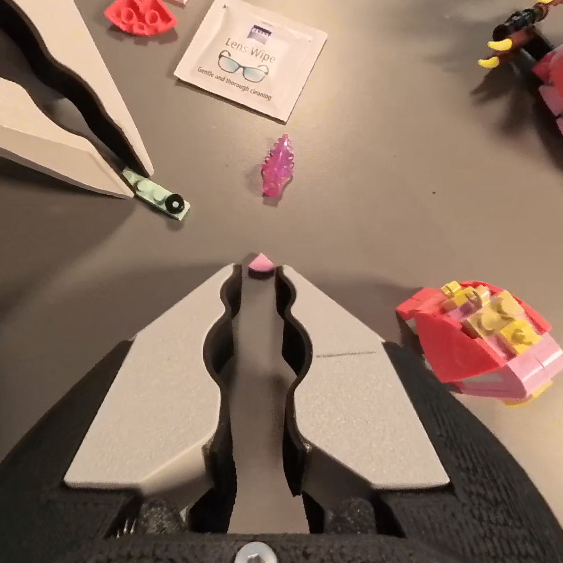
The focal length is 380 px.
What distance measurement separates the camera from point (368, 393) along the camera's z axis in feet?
0.27

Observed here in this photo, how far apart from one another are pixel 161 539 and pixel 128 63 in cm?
19.4

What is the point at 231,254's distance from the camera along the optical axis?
15.8cm

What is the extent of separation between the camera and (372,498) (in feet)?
0.20

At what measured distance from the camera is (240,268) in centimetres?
13.6

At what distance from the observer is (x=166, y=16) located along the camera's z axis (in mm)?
180

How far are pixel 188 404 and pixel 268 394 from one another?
0.236ft

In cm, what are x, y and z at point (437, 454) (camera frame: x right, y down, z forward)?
(2.8, 3.2, 6.9)

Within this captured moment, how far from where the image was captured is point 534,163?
176 mm

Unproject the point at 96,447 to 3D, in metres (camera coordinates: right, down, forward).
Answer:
(-0.034, 0.031, 0.066)

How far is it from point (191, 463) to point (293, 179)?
12.9cm

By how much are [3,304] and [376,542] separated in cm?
16.0

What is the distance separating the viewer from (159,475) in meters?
0.06

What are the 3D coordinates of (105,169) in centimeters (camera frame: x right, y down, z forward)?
(-6.8, -4.2, 14.4)

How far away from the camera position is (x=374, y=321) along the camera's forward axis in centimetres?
15.4

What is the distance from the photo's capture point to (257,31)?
0.18 meters
